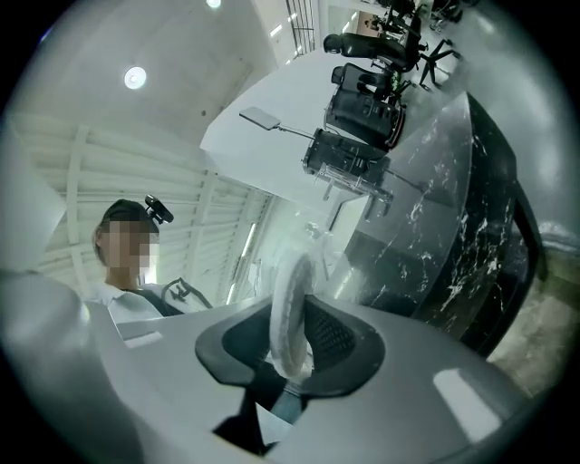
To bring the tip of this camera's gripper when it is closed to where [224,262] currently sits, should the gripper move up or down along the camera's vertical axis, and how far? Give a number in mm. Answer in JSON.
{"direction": "down", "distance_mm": 943}

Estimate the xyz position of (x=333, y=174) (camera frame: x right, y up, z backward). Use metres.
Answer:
(0.173, 0.226, -0.529)

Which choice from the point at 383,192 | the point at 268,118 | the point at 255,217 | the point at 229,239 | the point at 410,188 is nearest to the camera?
the point at 410,188

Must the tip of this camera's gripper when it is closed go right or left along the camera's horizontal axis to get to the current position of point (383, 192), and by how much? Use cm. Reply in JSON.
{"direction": "right", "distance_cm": 20.5}

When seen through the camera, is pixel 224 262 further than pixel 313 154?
Yes

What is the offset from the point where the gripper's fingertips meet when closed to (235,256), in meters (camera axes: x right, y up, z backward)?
(-1.767, -0.783, -3.969)

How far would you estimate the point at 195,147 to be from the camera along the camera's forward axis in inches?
52.46

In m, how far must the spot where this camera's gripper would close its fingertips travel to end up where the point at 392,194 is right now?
0.249

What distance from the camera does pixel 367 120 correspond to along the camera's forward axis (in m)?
1.315

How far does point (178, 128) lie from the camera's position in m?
2.906

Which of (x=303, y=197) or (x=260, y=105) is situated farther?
(x=260, y=105)

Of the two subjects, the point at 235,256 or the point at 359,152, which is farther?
the point at 235,256

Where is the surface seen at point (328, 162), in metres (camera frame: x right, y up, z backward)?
(0.409, 0.746, -1.419)

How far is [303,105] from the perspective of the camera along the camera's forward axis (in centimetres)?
184.6

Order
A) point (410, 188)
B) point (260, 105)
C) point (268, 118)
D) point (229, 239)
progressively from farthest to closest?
1. point (229, 239)
2. point (260, 105)
3. point (268, 118)
4. point (410, 188)

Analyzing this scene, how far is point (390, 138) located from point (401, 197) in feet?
6.221

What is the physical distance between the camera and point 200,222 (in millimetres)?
2102

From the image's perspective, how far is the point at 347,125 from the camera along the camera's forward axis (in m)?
1.503

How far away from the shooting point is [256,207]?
4208 mm

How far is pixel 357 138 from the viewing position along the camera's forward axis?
168.6 cm

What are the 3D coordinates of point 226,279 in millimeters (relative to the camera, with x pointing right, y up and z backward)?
(-2159, -1652, -4113)

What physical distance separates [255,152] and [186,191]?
1243 millimetres

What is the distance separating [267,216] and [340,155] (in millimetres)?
3687

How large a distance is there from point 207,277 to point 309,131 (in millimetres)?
3941

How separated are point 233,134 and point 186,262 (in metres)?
2.615

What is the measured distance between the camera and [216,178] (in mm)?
1993

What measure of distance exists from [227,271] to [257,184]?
11.795 ft
